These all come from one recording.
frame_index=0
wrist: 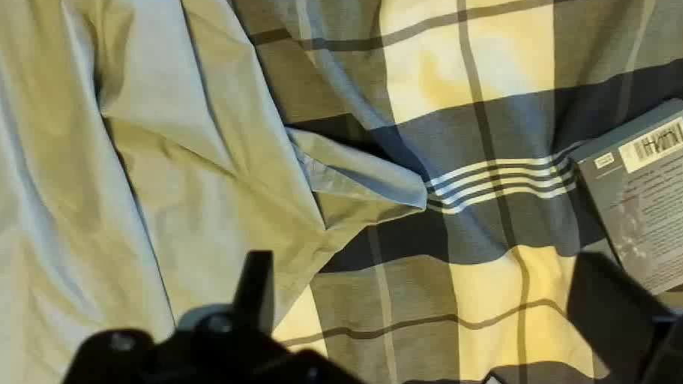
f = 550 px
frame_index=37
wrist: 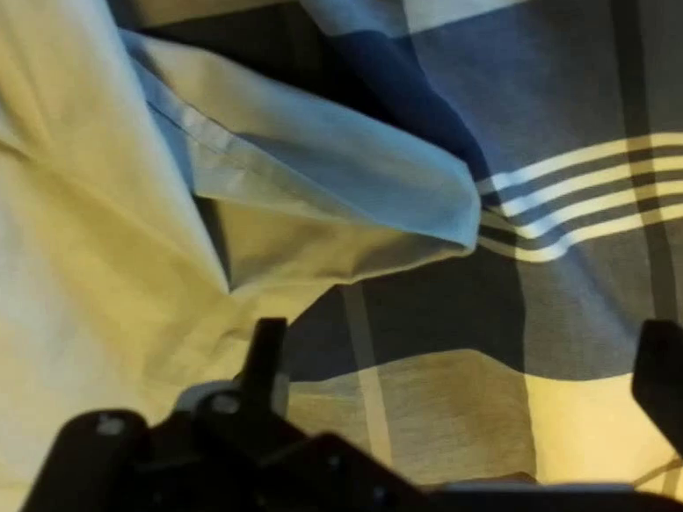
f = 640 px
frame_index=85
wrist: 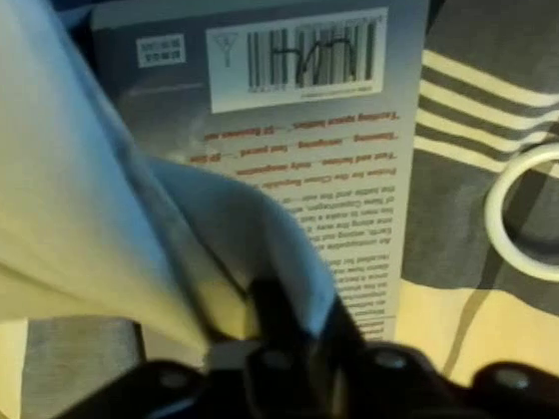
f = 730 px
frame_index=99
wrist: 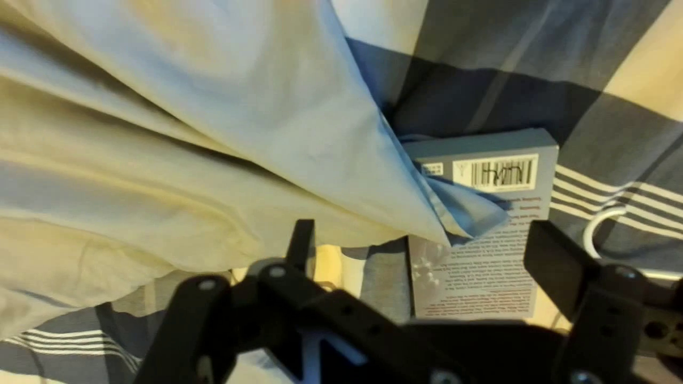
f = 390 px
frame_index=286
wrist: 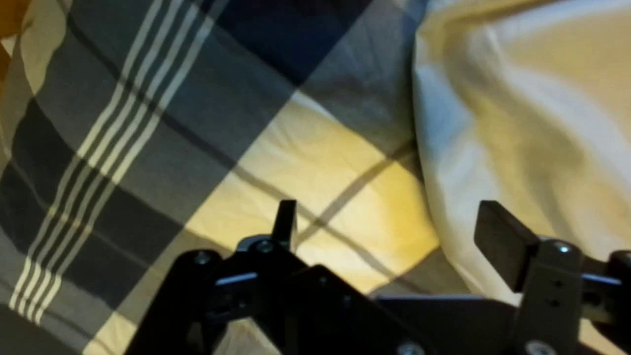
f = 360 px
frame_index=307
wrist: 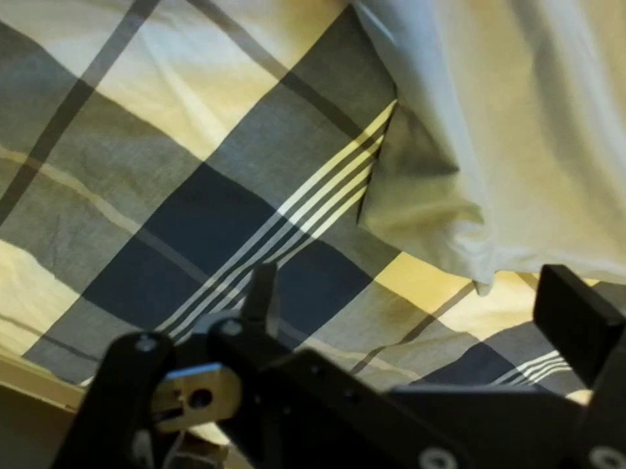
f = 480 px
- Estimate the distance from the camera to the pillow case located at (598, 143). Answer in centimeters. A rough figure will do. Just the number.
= 30
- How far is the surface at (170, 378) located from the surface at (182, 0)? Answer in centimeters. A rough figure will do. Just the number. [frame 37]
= 16
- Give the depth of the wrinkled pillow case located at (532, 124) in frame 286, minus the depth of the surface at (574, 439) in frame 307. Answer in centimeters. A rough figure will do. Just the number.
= 14
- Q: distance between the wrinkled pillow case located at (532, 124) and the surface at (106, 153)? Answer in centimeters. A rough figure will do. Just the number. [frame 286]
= 29
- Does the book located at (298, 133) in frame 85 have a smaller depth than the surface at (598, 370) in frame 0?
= Yes.
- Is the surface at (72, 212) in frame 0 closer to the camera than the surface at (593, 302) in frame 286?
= No.
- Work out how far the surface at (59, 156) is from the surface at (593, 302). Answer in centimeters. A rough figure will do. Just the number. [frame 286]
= 34
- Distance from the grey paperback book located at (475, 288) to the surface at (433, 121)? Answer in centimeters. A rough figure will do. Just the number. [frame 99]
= 15
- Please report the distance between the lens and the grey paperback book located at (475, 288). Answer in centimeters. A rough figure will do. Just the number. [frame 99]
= 33
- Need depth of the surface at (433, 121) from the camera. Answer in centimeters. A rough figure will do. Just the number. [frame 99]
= 28
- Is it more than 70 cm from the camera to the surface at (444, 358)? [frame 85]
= No.
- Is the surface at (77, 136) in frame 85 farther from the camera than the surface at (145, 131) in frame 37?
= No.
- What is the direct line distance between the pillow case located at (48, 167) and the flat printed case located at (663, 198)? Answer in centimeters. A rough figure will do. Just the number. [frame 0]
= 57
